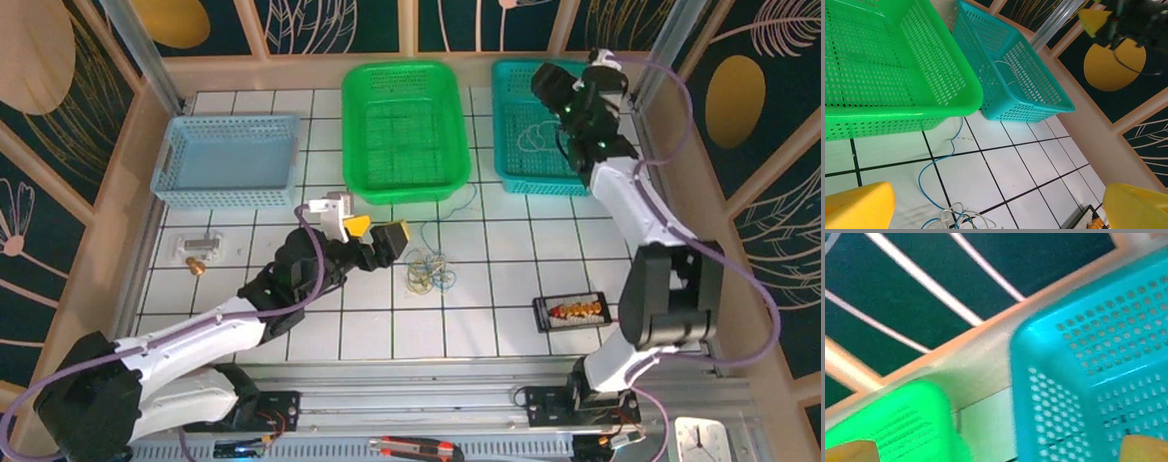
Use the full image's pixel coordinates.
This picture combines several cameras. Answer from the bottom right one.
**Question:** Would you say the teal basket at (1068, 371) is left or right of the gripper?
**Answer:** right

